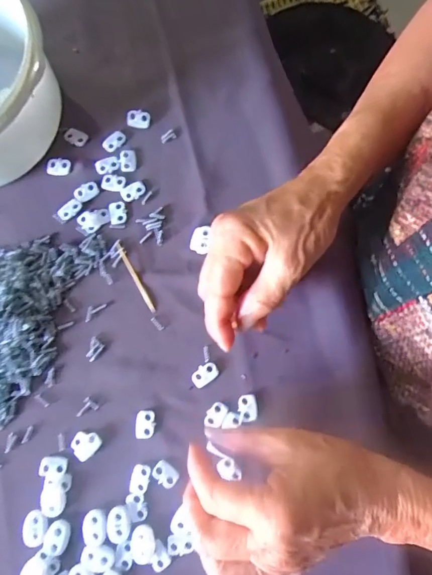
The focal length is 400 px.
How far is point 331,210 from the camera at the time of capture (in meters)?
0.24

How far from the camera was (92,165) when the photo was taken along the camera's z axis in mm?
332

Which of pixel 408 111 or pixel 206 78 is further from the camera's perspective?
pixel 206 78

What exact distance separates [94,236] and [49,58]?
166 millimetres

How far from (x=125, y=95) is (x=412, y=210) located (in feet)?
0.82

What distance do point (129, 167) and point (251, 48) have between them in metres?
0.16

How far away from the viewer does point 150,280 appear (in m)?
0.31

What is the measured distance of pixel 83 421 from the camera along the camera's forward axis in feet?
0.96

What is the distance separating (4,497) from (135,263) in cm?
19.3

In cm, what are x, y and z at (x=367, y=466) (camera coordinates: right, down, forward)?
(8.7, 10.3, 22.8)

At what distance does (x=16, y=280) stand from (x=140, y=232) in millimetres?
100

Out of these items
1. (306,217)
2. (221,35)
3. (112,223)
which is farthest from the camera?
(221,35)

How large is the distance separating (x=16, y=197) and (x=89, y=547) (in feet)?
0.89

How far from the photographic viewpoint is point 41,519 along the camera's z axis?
10.93 inches

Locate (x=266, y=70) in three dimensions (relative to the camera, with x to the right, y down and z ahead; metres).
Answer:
(0.046, -0.194, 0.355)

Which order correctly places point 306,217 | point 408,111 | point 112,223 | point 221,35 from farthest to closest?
point 221,35
point 112,223
point 408,111
point 306,217

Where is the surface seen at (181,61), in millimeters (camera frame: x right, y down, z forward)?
(-31, -203, 356)

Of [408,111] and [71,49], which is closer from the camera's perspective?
[408,111]

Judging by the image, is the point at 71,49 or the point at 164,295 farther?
the point at 71,49

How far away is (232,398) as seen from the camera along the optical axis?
0.30 meters

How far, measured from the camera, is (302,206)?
238 mm

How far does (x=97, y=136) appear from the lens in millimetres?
338

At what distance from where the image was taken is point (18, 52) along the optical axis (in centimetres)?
35.0
